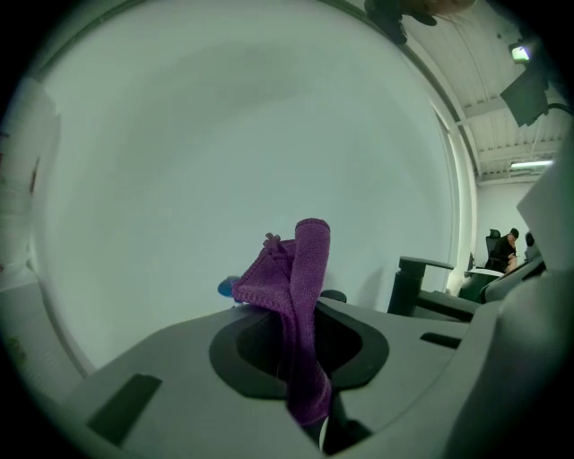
(1) I need the actual distance from point (361, 192) to point (231, 251), not the on-screen one. In cm, please. Just the number.
Solution: 22.1
(2) What's the depth to point (282, 323)? In cm, please. Just the number.
Solution: 8.3
(3) Tell me the distance from the viewpoint to point (361, 192). In cm, please. Just the number.
Solution: 21.2
